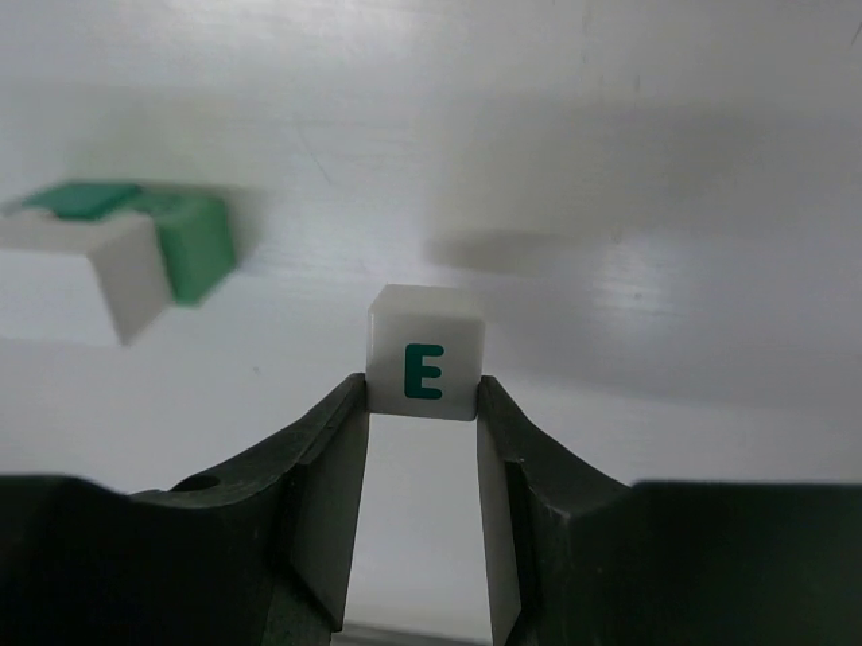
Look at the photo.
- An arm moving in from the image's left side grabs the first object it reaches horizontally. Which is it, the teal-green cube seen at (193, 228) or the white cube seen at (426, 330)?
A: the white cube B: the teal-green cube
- B
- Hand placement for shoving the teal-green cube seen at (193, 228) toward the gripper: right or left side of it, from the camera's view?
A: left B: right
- A
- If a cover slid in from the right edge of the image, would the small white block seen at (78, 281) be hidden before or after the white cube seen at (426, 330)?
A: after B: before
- A
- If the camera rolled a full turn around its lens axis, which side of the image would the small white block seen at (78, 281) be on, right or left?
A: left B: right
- A
